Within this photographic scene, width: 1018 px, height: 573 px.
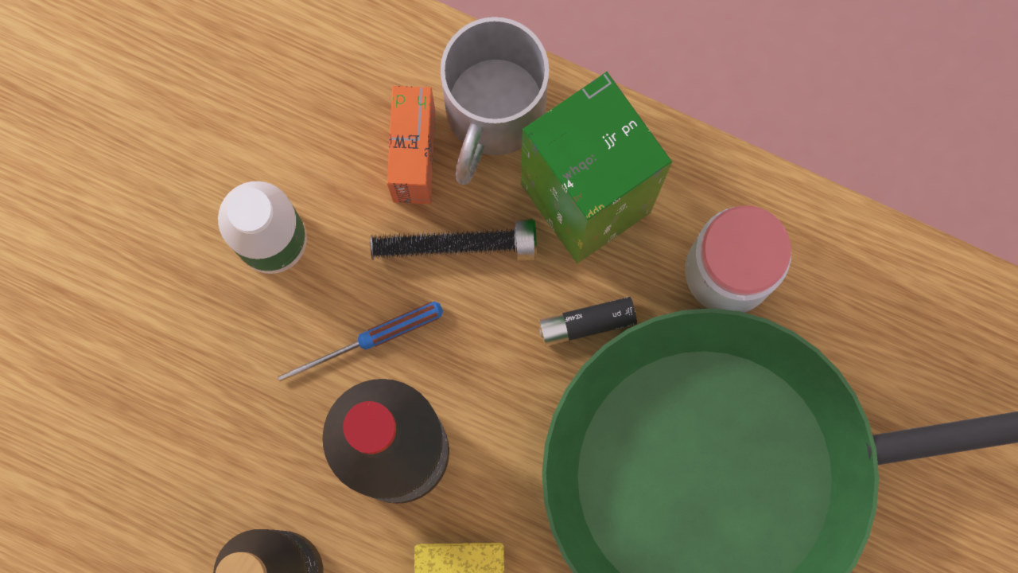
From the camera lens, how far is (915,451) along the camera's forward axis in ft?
4.58

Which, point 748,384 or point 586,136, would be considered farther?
point 748,384

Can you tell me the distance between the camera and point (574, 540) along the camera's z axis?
1.41 meters

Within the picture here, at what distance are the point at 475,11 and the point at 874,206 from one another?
867mm

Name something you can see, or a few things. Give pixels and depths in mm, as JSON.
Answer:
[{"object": "screwdriver", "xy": [380, 333], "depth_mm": 1441}, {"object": "box", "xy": [411, 145], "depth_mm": 1394}]

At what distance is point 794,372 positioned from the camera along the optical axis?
143.3 cm

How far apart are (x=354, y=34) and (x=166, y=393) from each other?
30.4 cm

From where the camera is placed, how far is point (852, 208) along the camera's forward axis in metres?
1.47

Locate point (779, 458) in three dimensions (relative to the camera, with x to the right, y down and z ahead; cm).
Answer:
(19.8, 12.6, 143.8)

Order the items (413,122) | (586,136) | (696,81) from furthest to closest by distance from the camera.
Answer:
(696,81), (413,122), (586,136)

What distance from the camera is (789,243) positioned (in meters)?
1.35

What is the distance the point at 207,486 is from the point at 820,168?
1001mm

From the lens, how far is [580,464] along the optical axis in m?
1.44

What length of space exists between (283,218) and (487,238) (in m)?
0.16

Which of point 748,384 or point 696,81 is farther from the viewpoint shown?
point 696,81

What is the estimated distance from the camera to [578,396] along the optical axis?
1416 mm

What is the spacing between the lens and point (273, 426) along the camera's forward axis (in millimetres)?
1445

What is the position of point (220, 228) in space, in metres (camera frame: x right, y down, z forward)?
(-0.202, -0.041, 1.373)
